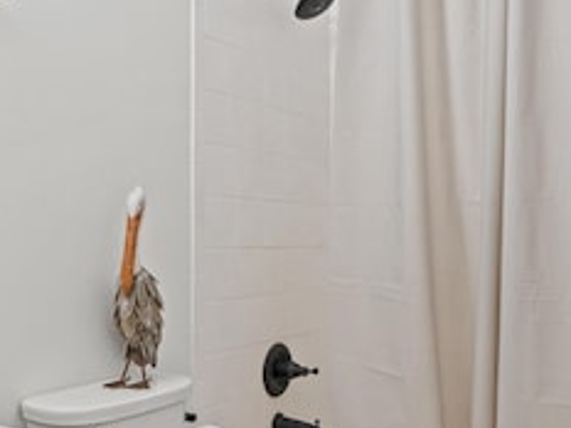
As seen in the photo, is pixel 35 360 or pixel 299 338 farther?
pixel 299 338

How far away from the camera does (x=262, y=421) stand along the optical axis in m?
2.21

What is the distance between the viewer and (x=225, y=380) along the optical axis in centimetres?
206

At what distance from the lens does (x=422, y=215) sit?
74.1 inches

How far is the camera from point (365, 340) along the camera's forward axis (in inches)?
76.4

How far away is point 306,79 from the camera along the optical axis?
96.3 inches

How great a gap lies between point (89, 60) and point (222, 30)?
51 cm

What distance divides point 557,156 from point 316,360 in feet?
3.41

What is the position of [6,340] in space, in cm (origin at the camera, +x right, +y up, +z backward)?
(-54, -25, -147)

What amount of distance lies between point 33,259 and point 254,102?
0.89m

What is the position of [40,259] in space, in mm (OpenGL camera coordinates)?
(-501, -94, -1552)

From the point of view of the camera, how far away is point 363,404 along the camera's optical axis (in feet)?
6.36

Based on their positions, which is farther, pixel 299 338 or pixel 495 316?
pixel 299 338

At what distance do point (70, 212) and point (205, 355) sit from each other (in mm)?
582

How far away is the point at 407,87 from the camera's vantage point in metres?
1.90

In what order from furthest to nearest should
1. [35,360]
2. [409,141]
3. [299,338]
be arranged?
[299,338]
[409,141]
[35,360]

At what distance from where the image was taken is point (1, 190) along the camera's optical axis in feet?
4.85

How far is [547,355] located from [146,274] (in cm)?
90

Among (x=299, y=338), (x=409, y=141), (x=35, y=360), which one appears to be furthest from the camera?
(x=299, y=338)

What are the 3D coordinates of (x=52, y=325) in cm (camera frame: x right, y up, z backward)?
(-48, -23, -157)

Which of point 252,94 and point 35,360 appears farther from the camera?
point 252,94

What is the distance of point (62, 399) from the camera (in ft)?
4.88

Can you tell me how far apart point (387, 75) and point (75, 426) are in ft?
3.66
